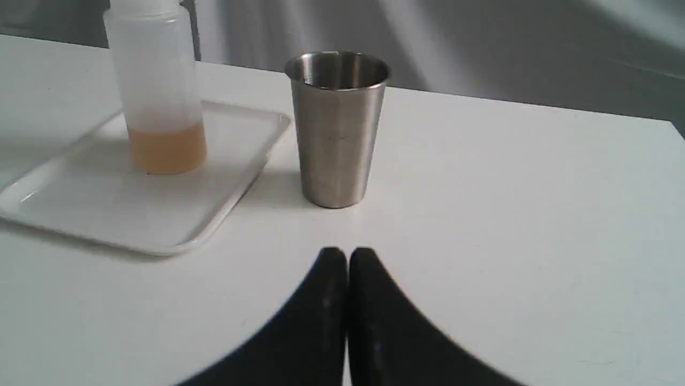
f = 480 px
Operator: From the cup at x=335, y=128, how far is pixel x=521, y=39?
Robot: approx. 980 mm
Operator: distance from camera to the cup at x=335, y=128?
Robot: approx. 411 mm
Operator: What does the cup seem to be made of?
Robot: It seems to be made of brushed metal, like stainless steel.
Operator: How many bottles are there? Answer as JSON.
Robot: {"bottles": 1}
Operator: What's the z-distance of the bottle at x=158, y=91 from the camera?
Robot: approx. 432 mm
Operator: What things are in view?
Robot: Bottle, tray, cup, table, black gripper
